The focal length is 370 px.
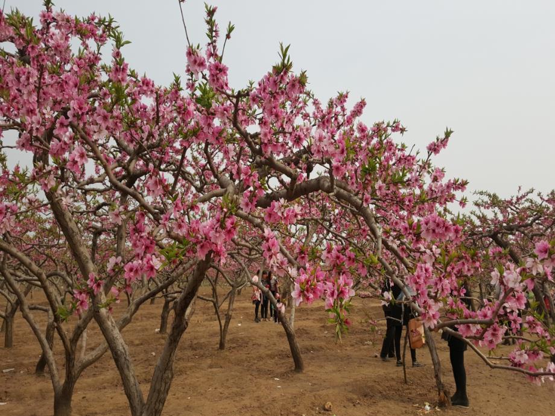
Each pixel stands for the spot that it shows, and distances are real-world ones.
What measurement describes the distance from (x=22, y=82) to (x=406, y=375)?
7438mm

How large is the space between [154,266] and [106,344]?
2797mm

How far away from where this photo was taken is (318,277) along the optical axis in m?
2.70

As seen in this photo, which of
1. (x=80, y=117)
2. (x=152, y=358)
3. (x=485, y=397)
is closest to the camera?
(x=80, y=117)

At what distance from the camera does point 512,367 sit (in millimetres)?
2838

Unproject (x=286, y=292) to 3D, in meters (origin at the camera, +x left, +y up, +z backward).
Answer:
(-0.35, -3.36, -14.48)

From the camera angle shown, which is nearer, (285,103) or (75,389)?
(285,103)

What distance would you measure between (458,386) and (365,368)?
2.44 metres

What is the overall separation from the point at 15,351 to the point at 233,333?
5.90 metres

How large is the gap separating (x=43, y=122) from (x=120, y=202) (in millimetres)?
2010

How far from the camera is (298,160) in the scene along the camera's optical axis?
4.61 metres

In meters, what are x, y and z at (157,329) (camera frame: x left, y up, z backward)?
(4.08, -4.15, -12.48)

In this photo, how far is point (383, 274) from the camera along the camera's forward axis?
3273mm

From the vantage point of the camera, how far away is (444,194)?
202 inches

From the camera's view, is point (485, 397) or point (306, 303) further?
point (485, 397)

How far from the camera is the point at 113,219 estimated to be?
3186mm

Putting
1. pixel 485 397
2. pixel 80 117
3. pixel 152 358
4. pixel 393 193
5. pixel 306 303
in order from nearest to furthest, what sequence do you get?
pixel 306 303 → pixel 80 117 → pixel 393 193 → pixel 485 397 → pixel 152 358

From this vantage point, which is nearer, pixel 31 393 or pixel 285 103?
pixel 285 103

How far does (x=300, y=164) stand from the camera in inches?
183

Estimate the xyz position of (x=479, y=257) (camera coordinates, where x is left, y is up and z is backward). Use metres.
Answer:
(-2.18, -0.53, -3.96)

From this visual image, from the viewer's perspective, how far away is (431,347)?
225 inches

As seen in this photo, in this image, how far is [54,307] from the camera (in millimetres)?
4723

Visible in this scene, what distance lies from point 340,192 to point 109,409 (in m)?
5.01
